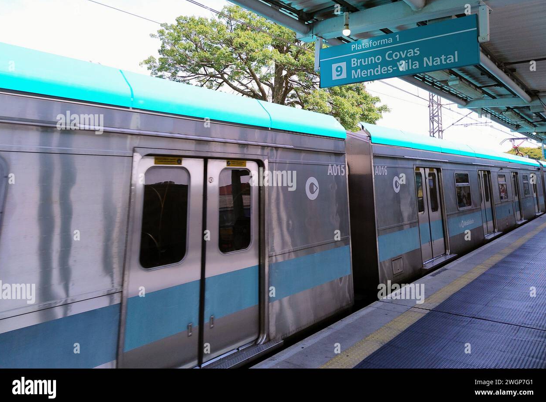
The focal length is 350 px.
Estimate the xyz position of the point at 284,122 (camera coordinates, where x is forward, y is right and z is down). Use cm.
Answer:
(419, 14, -94)

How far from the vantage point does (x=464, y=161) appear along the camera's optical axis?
944cm

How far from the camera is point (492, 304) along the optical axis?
5.22 meters

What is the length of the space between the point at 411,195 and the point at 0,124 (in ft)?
21.5

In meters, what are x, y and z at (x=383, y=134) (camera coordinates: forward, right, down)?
(6.23, 1.99, -1.20)

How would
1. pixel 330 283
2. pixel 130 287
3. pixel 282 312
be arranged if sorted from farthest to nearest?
pixel 330 283 → pixel 282 312 → pixel 130 287

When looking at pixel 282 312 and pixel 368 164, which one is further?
pixel 368 164

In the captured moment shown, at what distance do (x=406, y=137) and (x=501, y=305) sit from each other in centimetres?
341

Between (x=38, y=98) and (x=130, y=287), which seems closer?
(x=38, y=98)

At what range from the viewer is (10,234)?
2.21m

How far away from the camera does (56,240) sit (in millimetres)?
2395

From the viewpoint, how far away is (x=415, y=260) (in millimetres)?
6913

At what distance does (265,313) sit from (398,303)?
100 inches

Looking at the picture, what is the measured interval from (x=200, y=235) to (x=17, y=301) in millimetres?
1491

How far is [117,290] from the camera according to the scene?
2.71 metres

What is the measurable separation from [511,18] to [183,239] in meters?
7.51

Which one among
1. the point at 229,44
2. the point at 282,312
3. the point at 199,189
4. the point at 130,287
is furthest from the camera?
the point at 229,44

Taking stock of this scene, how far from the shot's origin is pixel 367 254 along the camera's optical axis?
19.5 feet

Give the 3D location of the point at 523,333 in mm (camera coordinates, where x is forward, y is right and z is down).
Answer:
(4216, 3038, 1611)

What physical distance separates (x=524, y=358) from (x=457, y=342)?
628 mm

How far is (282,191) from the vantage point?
13.6 feet

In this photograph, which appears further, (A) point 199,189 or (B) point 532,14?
(B) point 532,14

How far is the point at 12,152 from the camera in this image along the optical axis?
2246mm
